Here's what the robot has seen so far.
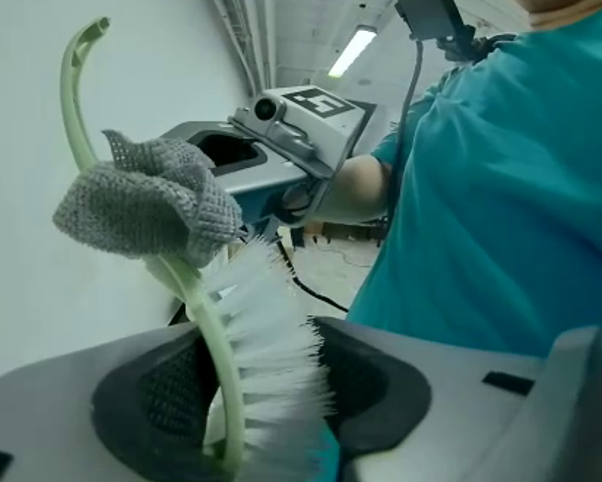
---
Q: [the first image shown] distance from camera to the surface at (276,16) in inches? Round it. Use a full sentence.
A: The image puts the surface at (276,16) at a depth of 69 inches.
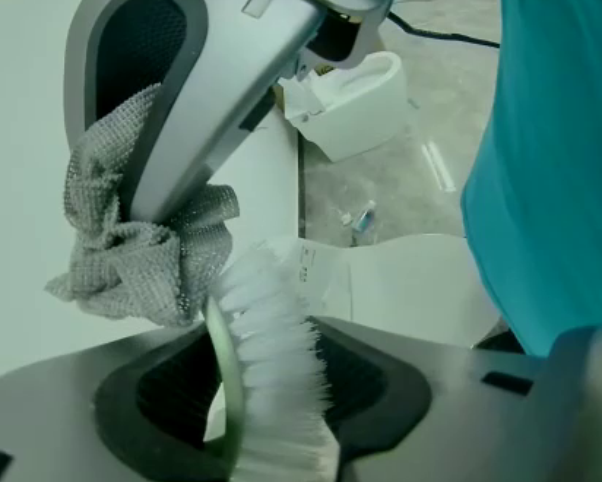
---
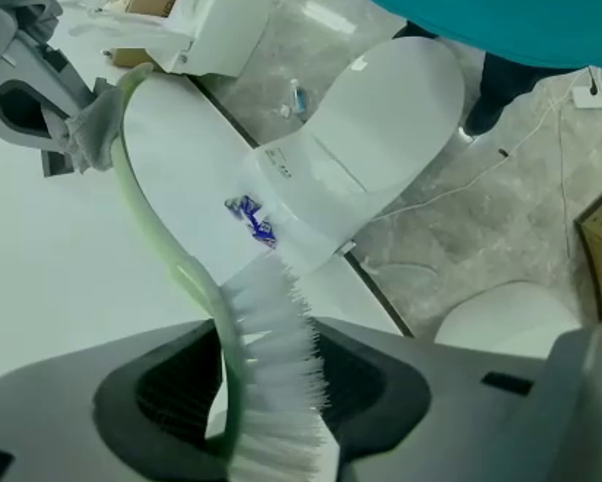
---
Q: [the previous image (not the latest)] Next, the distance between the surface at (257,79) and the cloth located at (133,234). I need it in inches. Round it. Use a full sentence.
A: The distance from the surface at (257,79) to the cloth located at (133,234) is 3 inches.
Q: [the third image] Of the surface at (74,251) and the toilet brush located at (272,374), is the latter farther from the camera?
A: No
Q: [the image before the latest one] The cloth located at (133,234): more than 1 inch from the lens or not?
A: Yes
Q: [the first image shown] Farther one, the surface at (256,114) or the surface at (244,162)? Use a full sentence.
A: Between the surface at (244,162) and the surface at (256,114), the one that lies farther from the camera is the surface at (256,114).
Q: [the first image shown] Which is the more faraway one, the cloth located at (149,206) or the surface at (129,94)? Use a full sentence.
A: Comparing the surface at (129,94) and the cloth located at (149,206), the more distant object is the surface at (129,94).
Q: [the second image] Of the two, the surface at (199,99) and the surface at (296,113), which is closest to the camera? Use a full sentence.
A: Comparing the surface at (199,99) with the surface at (296,113), the nearer to the camera is the surface at (199,99).
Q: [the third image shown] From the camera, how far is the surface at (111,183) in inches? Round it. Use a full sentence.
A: The distance between the lens and the surface at (111,183) is 20 inches.
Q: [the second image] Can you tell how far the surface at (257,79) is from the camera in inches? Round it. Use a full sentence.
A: By my estimate, the surface at (257,79) is 2 inches from the camera.
